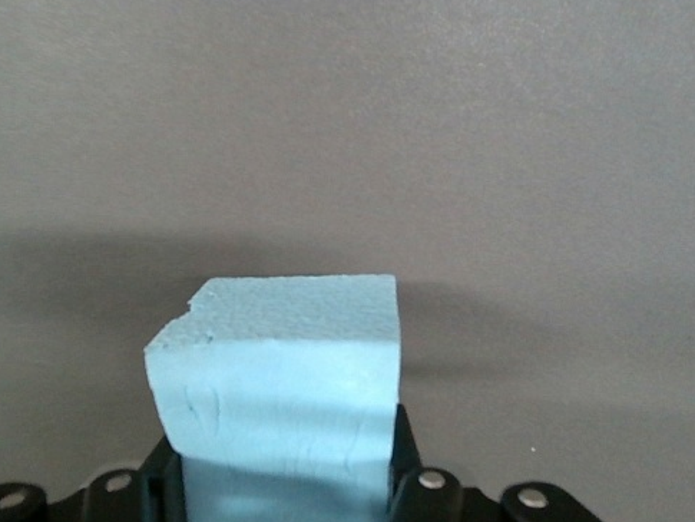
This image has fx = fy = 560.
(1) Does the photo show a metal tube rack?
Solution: No.
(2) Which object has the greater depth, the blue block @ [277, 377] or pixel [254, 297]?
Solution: Pixel [254, 297].
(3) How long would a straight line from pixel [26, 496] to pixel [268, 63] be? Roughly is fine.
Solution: ~15 centimeters.
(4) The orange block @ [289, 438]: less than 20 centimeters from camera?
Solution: Not in frame.
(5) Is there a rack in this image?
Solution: No.
